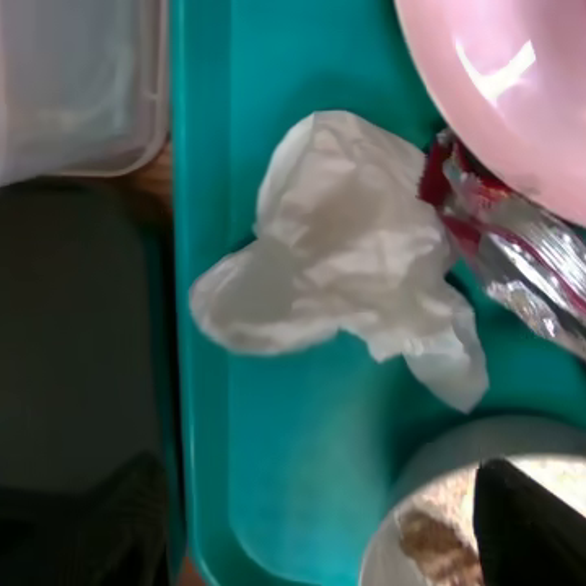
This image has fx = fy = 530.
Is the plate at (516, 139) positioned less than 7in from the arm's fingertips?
Yes
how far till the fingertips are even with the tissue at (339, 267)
2.7in
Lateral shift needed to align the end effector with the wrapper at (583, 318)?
Right: 2.7in
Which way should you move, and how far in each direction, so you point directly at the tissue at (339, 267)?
Right: 0.2in, then up: 0.5in
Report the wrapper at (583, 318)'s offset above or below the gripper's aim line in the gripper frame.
Up: 0.2in
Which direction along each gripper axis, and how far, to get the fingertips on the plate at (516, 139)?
Right: 2.4in, then up: 1.7in, then forward: 3.9in
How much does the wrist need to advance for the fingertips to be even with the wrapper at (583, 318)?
2.1in
